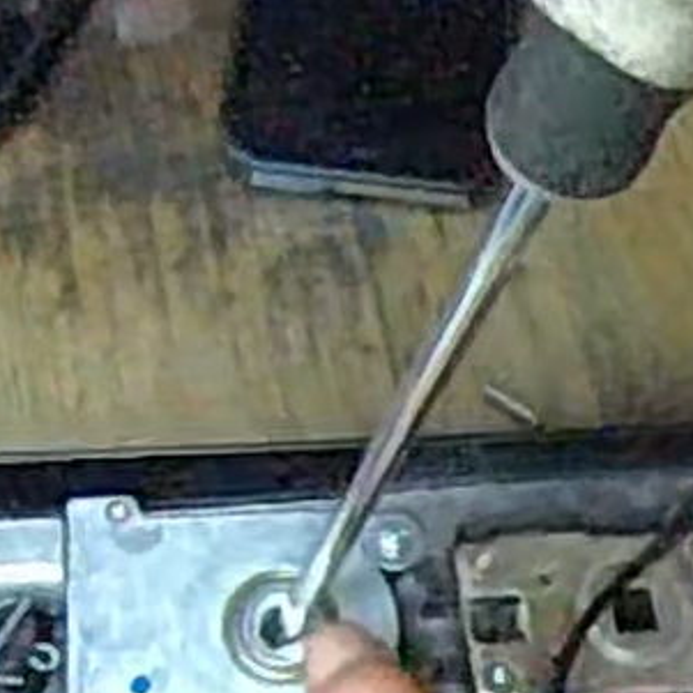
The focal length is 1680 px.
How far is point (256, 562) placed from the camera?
329mm

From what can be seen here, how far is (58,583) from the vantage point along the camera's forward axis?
1.072 feet

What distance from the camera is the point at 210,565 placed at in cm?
32.8

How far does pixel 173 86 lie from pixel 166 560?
0.557 ft

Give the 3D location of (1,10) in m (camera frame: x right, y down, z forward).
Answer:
(-0.095, -0.093, 0.453)

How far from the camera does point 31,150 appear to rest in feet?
1.462

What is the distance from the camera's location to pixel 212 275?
1.420ft

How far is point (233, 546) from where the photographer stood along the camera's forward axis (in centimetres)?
33.0

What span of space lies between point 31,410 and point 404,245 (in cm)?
10.6

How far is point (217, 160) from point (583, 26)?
0.265m

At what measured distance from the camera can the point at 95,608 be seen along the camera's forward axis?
1.063 feet

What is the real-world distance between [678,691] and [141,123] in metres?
0.213

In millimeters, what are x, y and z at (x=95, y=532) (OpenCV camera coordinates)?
(-49, 36, 330)

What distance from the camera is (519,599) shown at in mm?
330

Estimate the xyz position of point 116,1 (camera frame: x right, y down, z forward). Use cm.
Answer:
(-6.4, -9.6, 46.0)

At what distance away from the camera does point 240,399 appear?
42.3 centimetres

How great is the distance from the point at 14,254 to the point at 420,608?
0.157 meters
